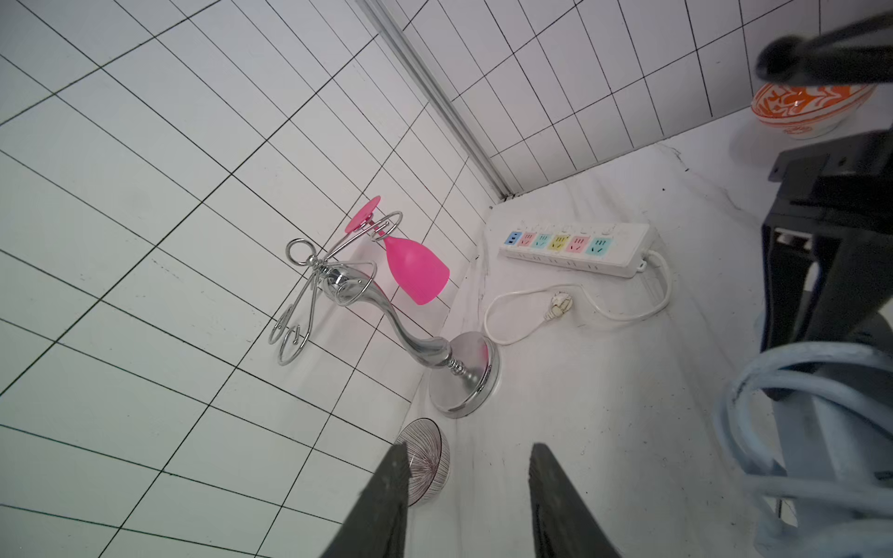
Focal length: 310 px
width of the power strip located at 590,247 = 3 inches
